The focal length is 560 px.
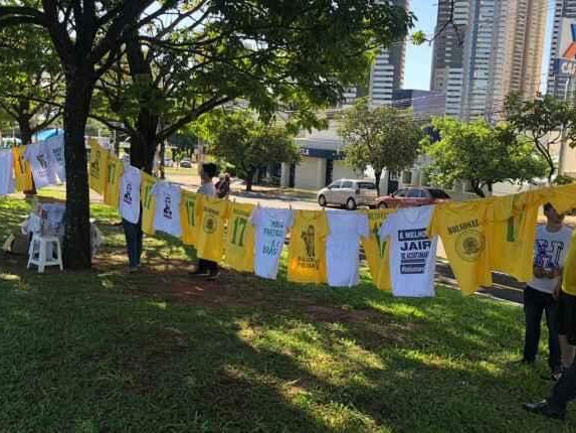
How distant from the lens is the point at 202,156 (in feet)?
170

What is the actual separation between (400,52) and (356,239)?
10.4 m

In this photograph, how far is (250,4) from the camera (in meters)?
7.02

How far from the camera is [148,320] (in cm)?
604

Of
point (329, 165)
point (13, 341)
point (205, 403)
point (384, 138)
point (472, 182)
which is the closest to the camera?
point (205, 403)

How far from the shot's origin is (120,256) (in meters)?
10.0

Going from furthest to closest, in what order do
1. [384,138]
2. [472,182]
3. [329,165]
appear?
[329,165], [384,138], [472,182]

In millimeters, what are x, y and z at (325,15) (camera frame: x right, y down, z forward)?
(441, -2371, 6614)

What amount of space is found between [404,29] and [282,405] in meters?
5.31

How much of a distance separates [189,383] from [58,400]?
0.94 m

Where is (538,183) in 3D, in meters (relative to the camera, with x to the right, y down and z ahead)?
(13.48, -1.76, 29.72)

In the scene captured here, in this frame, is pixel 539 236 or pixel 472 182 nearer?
pixel 539 236

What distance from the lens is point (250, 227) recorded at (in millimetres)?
6547

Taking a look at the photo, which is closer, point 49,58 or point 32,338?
point 32,338

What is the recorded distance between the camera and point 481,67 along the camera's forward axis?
21144 mm

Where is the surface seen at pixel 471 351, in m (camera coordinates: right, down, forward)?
(1.88, 1.38, 5.67)

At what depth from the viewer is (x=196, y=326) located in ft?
19.5

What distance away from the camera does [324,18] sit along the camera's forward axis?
667 cm

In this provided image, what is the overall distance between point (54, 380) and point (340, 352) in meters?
2.53

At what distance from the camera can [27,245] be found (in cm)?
940

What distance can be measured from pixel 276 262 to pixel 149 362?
1.97m

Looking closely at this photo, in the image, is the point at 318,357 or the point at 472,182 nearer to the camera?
the point at 318,357

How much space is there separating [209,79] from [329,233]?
4119 millimetres
